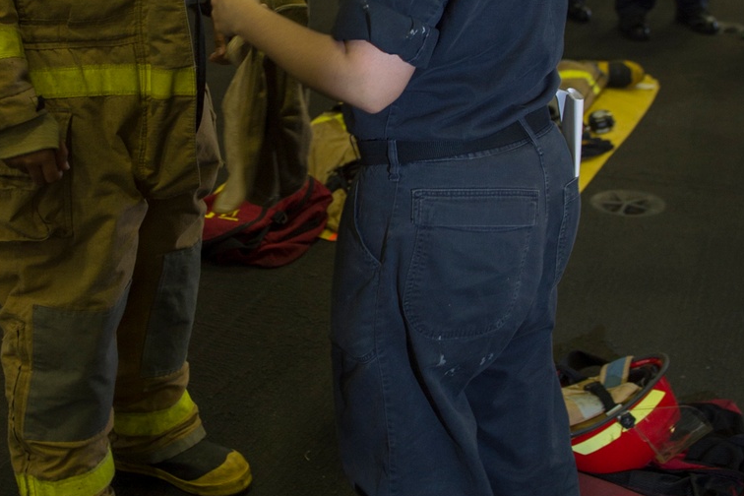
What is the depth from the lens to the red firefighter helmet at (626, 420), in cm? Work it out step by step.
Edge pixels: (624, 356), (624, 471)
Physical size across the line of sight ≈ 23.1 cm
Size in the image = 471 - 356 = 115 px
Focal length ≈ 1100 px
Distance = focal length · physical size / size in the image = 1100 · 23.1 / 115 = 221.0 cm
